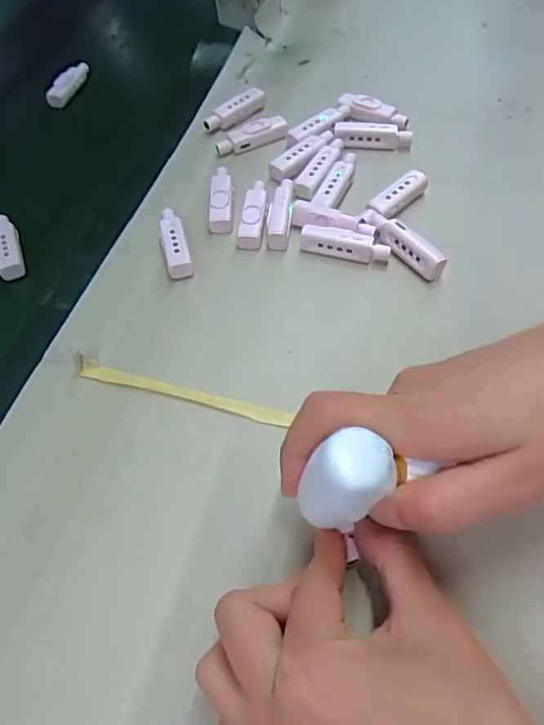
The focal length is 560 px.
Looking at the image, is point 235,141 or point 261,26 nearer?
point 235,141

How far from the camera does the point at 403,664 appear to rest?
17.8 cm

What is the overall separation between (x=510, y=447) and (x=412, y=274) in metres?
0.168

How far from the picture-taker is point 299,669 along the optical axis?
17.2cm

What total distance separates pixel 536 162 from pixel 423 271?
0.138m

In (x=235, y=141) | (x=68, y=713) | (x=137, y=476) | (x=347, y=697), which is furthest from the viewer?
(x=235, y=141)

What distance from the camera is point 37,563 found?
10.04 inches

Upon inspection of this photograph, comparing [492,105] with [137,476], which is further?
[492,105]

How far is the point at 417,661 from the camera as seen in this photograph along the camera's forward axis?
180 mm

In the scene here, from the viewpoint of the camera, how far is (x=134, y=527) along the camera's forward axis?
26.3 centimetres

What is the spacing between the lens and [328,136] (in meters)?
0.408

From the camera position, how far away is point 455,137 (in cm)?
41.1

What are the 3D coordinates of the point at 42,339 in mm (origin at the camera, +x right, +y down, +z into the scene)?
(-141, -14, 342)

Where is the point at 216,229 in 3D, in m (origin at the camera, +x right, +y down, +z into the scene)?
(-0.038, -0.090, 0.375)

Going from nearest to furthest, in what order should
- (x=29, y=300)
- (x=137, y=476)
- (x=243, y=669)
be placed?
(x=243, y=669)
(x=137, y=476)
(x=29, y=300)

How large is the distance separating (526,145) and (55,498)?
0.389 meters

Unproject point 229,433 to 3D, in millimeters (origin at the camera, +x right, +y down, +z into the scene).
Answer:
(-22, 37, 290)

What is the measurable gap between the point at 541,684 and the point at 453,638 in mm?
76

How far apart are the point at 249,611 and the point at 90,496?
105 mm

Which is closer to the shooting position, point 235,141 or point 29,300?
point 29,300

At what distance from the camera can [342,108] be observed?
0.424m

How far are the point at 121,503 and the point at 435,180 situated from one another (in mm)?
298

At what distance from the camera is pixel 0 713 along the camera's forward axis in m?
0.230
